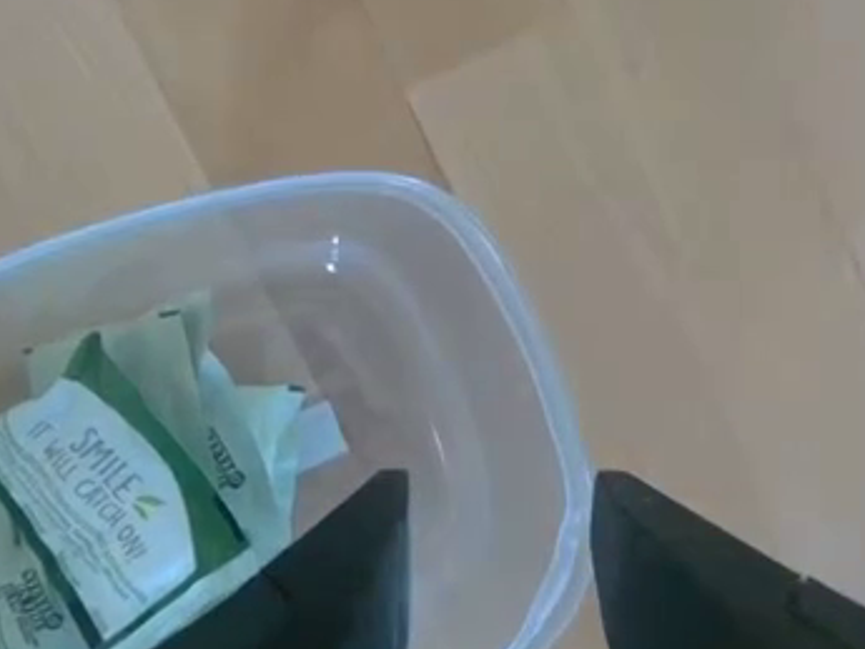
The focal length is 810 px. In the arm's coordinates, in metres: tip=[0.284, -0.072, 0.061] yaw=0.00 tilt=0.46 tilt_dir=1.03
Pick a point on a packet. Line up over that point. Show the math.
Packet: at (96, 509)
Where the gripper would land: (383, 465)
Offset right in the image ≈ -0.057 m
Offset up in the image ≈ -0.005 m
Image right, in the arm's axes = (cos(yaw), sin(yaw)) = (cos(0.00), sin(0.00)) = (1.000, 0.000)
Image up, in the arm's axes = (-sin(yaw), cos(yaw)) = (0.000, 1.000)
Move = offset right · image right + offset up · image up = -0.057 · (1.000, 0.000) + (-0.005) · (0.000, 1.000) = (-0.057, -0.005) m
Goal = tip + move = (0.284, -0.072) + (-0.057, -0.005) = (0.227, -0.077) m
Length of the move = √((-0.057)² + (-0.005)²) = 0.057 m
Lined up before moving (within 0.02 m)? 0.057 ≥ 0.02, so no
